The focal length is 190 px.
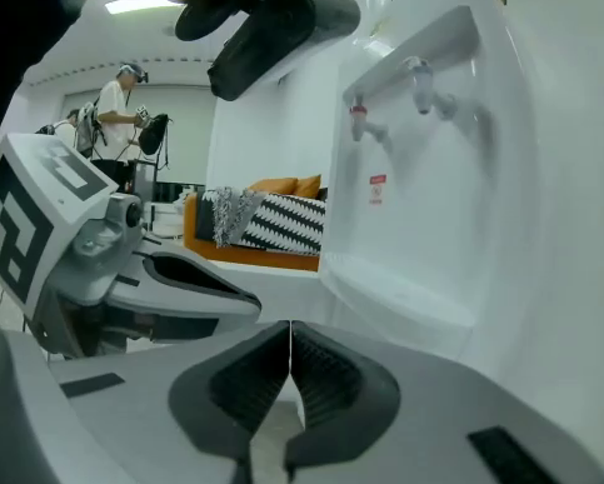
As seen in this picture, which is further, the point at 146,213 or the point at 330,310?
the point at 146,213

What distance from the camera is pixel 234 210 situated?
23.81 inches

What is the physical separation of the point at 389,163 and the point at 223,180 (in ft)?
9.505

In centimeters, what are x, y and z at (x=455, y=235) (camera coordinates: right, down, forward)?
(14.1, -0.3, 14.5)

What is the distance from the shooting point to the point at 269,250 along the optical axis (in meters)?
0.648

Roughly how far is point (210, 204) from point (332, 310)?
1.648 ft

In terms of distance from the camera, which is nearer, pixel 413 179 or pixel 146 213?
pixel 413 179

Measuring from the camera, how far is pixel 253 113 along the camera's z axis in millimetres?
2556

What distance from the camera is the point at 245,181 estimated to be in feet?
8.982

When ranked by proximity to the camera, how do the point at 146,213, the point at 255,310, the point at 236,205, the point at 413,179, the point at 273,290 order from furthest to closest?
the point at 146,213 → the point at 236,205 → the point at 273,290 → the point at 413,179 → the point at 255,310

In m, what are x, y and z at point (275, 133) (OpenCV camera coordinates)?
(-0.417, -1.740, 2.699)

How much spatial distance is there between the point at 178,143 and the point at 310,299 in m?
3.436

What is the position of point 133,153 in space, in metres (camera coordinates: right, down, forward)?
(-2.847, -1.443, 2.281)

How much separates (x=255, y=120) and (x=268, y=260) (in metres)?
2.841

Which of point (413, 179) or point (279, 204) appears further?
point (279, 204)

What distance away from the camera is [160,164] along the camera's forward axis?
2497mm

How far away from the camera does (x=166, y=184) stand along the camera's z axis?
262.3 cm

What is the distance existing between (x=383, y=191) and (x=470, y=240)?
5.10 inches

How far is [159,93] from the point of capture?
84.60 inches

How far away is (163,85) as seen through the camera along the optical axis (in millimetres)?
2135

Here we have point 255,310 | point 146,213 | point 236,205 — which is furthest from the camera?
point 146,213

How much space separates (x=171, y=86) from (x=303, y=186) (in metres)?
3.480

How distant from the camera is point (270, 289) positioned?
35.6 centimetres
